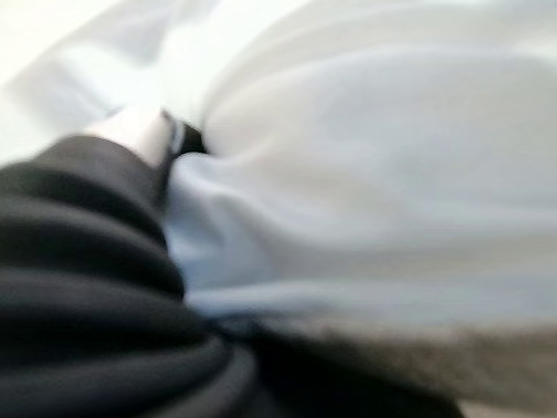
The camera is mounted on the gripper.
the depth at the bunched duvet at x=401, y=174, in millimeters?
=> 81
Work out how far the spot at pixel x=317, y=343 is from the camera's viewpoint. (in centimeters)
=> 7.0
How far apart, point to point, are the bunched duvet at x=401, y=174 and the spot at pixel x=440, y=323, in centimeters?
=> 3.3
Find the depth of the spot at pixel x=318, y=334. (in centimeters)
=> 6.9
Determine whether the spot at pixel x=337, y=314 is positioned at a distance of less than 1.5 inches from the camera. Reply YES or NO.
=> NO.
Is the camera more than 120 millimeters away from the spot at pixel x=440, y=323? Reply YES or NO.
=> NO.
